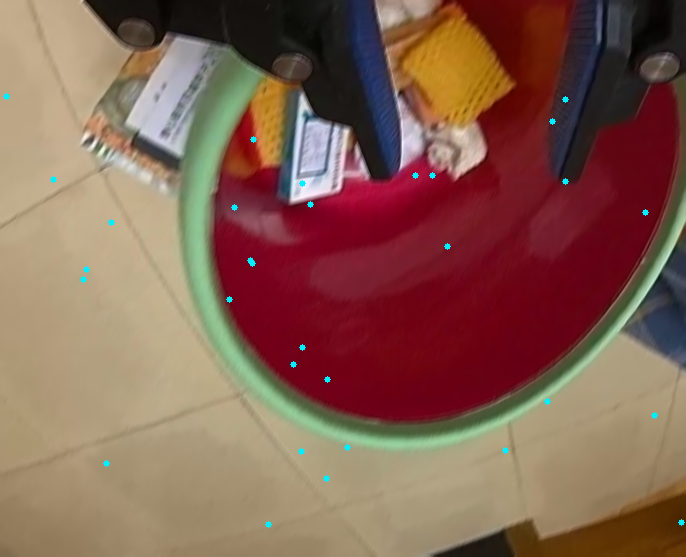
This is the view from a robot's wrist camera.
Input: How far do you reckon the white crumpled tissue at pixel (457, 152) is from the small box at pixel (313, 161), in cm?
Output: 11.0
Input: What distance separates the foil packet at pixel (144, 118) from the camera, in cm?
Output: 39.6
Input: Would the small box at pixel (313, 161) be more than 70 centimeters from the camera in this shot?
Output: No
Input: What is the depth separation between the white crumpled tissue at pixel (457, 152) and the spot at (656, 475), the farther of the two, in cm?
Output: 113.2
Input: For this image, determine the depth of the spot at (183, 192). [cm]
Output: 18.0
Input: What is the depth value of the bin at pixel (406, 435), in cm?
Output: 26.1
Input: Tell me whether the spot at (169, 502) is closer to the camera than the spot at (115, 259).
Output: No
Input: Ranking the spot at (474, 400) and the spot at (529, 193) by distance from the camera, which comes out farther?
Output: spot at (529, 193)
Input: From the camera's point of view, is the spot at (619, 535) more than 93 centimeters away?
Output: Yes
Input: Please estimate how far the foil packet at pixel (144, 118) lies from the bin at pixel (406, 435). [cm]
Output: 32.0
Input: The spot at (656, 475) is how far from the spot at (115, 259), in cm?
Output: 179.4
